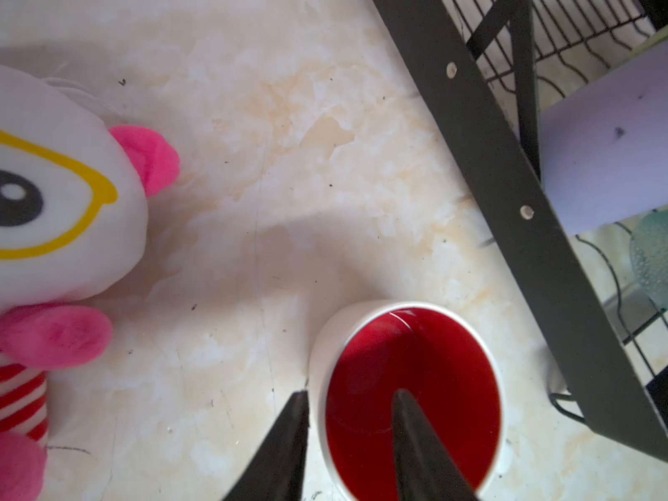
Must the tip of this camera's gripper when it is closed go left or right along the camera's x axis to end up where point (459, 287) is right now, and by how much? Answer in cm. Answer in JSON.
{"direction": "right", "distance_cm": 9.3}

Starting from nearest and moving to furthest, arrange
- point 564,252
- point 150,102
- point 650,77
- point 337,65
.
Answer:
point 650,77 < point 564,252 < point 150,102 < point 337,65

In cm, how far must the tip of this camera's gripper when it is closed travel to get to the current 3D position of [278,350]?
10.3

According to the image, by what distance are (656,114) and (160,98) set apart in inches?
10.95

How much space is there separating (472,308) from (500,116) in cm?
12.8

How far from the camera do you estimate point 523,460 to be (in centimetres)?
20.3

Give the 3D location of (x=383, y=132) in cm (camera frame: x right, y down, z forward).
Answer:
(4.1, -8.9, 22.4)

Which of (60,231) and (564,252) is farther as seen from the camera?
(564,252)

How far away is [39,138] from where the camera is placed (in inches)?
4.81

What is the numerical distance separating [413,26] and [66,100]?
20.3cm

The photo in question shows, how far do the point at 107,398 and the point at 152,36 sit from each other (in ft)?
0.742

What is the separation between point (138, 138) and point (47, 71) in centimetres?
9.7

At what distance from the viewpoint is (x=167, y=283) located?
0.605 feet

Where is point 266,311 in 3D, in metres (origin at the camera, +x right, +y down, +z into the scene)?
(-0.044, 0.038, 0.191)

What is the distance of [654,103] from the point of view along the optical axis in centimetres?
11.4

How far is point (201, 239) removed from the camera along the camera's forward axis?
0.192 metres

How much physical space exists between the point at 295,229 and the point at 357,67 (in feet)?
0.452

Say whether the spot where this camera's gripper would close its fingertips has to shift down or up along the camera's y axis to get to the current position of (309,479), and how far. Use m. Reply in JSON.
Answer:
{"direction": "down", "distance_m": 0.087}

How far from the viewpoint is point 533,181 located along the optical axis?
15.2 cm

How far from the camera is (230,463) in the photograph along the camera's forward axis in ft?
0.575

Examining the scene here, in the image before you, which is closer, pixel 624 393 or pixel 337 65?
pixel 624 393

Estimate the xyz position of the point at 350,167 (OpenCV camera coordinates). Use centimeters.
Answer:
(1.3, -6.0, 21.5)

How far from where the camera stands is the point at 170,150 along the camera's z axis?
0.173 meters

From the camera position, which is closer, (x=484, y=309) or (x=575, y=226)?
(x=575, y=226)

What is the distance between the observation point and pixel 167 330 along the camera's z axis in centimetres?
18.1

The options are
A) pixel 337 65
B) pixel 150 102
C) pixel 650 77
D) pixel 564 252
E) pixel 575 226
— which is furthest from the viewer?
pixel 337 65

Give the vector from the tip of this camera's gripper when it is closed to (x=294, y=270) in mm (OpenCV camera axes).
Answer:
(-32, -37, 102)
